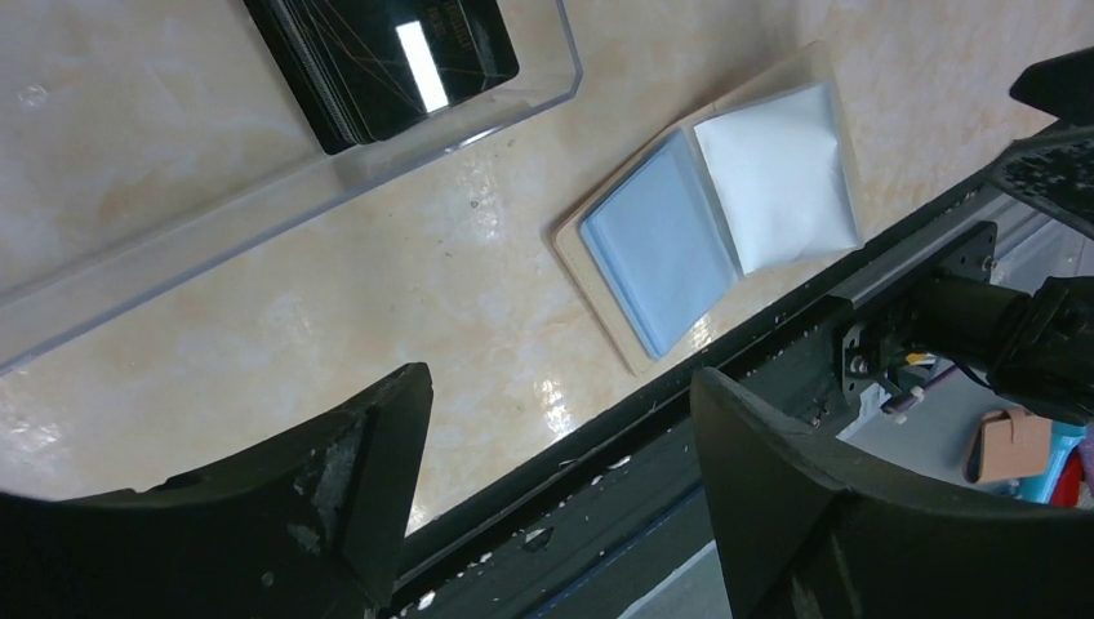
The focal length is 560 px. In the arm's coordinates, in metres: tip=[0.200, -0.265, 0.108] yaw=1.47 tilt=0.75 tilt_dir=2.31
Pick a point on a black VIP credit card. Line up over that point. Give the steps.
Black VIP credit card: pixel (385, 61)
Where the gripper would land: (430, 289)
Gap right in the picture ≈ -0.021 m
Gap up in the picture ≈ 0.082 m
Picture right, in the arm's axes = (cos(yaw), sin(yaw)) = (cos(1.47), sin(1.47)) = (0.101, 0.995)
Picture up, in the arm's axes = (-sin(yaw), cos(yaw)) = (-0.995, 0.101)
Move = gap right × picture right + gap up × picture up = -0.021 × (0.101, 0.995) + 0.082 × (-0.995, 0.101) = (-0.084, -0.013) m
New position = tip + move = (0.200, -0.265) + (-0.084, -0.013) = (0.116, -0.278) m
Length of the move = √((-0.084)² + (-0.013)²) = 0.085 m
Already lined up (within 0.02 m)? 0.085 ≥ 0.02, so no
